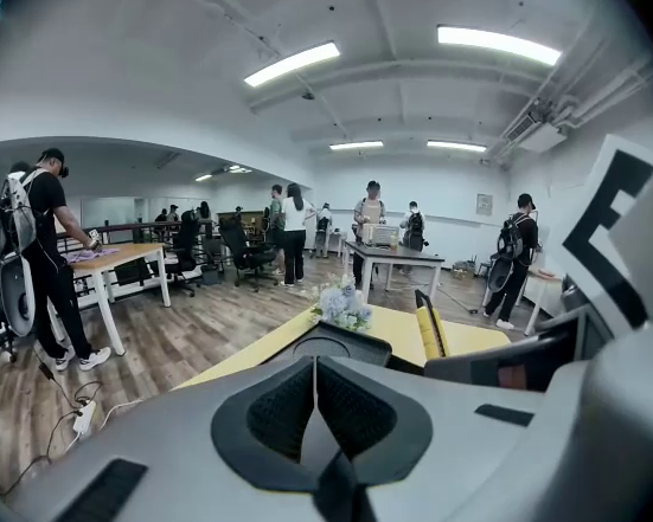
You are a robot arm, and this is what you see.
From the camera, how far is the box at pixel <339, 346>?
A. 8 centimeters B. 14 centimeters C. 5 centimeters D. 24 centimeters
Answer: D.
From the camera, how far is the spot at <395, 213>?
A. 225 centimeters B. 469 centimeters
Answer: B.
From the camera, how far is the spot at <382, 163>?
A. 454 centimeters B. 985 centimeters C. 97 centimeters D. 210 centimeters
Answer: A.
From the camera, how far is the spot at <226, 147>?
A. 156 centimeters B. 257 centimeters C. 424 centimeters
Answer: B.
